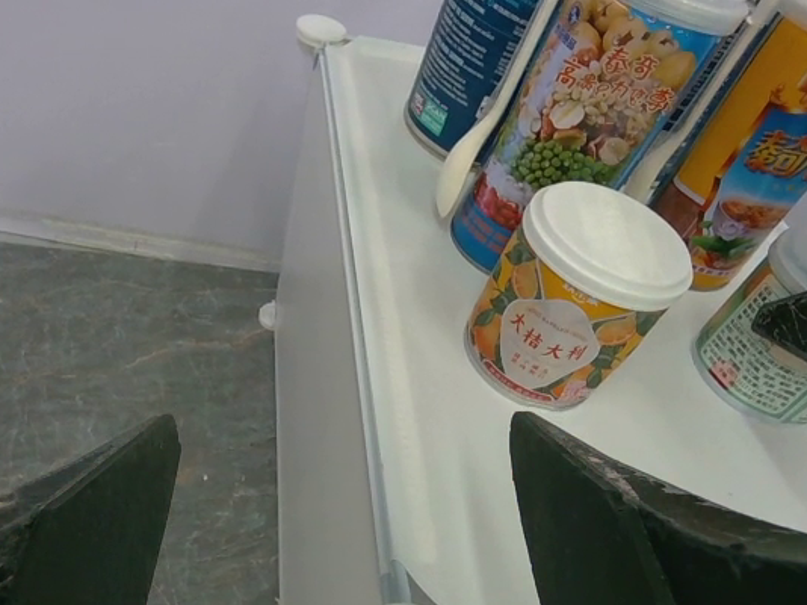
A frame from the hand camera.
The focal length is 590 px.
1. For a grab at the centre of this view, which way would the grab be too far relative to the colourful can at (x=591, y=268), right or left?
left
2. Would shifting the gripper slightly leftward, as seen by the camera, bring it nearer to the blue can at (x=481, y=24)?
no
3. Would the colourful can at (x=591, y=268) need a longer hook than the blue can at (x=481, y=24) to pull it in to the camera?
no
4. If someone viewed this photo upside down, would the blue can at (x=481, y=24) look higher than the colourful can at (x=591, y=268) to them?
no
